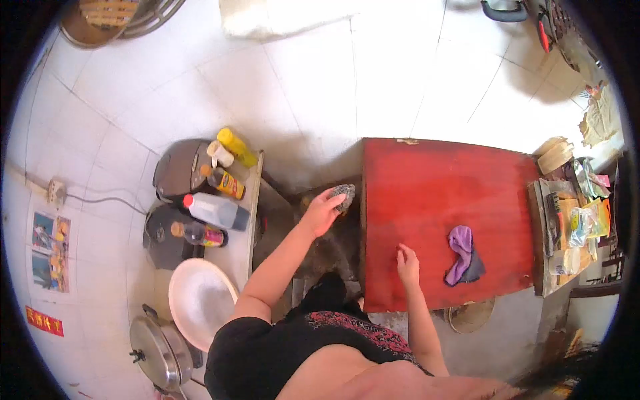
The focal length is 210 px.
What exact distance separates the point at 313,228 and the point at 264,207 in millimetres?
732

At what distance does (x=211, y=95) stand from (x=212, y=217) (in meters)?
0.37

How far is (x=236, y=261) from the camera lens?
0.73m

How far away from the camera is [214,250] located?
2.452 ft

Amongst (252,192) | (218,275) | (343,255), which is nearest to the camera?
(218,275)

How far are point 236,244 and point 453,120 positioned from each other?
92.9 centimetres

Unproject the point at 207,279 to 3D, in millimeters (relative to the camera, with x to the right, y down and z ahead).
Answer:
(-414, 287, 661)

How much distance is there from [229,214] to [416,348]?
0.66m

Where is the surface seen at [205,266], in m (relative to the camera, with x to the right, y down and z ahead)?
(-0.421, 0.238, 0.668)

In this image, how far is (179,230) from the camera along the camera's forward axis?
49.7 cm

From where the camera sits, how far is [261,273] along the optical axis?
38.6 centimetres

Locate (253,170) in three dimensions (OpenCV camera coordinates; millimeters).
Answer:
(-260, -136, 807)

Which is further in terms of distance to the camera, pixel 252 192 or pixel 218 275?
pixel 252 192

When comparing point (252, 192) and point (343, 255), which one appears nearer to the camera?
point (252, 192)

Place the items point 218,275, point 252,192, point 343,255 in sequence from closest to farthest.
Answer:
point 218,275 < point 252,192 < point 343,255

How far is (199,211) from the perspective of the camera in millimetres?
575

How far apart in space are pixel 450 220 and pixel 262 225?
3.148 feet

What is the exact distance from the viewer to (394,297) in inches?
24.37

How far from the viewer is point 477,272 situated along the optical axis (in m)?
0.50

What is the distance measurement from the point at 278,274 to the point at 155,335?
1.936 ft

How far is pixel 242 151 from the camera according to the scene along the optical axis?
71.9 centimetres

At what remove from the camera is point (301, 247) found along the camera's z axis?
423 millimetres
